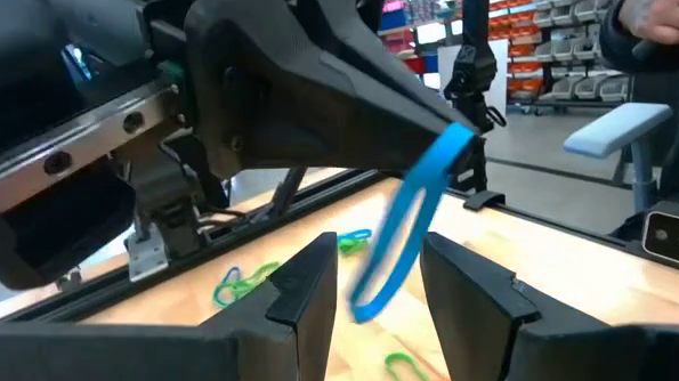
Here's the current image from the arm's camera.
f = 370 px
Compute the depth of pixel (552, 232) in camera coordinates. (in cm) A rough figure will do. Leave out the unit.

41

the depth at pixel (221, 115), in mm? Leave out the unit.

108

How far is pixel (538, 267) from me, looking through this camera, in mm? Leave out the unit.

363

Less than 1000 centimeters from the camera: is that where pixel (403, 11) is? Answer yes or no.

yes

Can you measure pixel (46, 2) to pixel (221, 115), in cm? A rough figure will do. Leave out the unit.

8

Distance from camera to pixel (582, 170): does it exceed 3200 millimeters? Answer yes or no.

no

